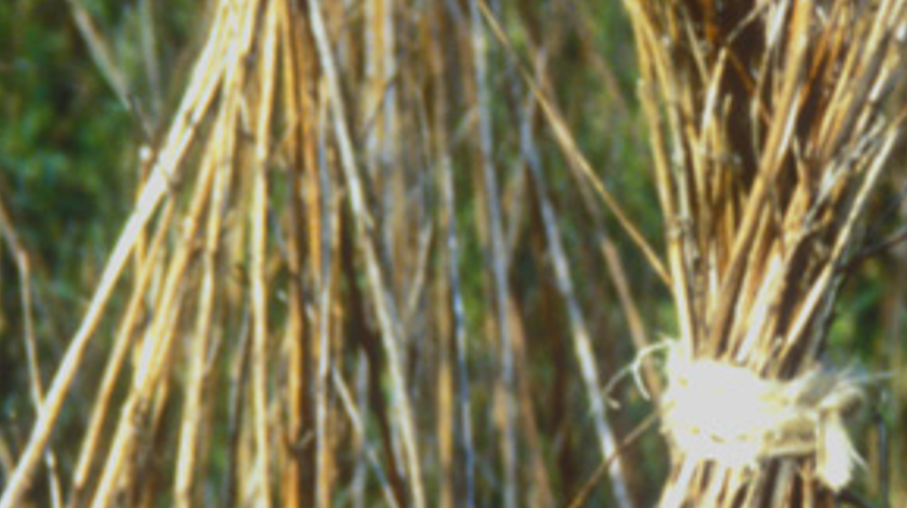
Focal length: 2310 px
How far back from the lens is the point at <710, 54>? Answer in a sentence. The point at <710, 54> has a depth from the camera of 109.8 centimeters.
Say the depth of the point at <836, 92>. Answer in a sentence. The distance between the lens and the point at <836, 92> is 107.6 centimeters.
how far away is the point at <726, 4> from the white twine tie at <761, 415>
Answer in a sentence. The estimated distance from the point at <726, 4> to the white twine tie at <761, 415> is 19.7 centimeters.
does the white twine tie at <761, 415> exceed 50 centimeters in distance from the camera yes
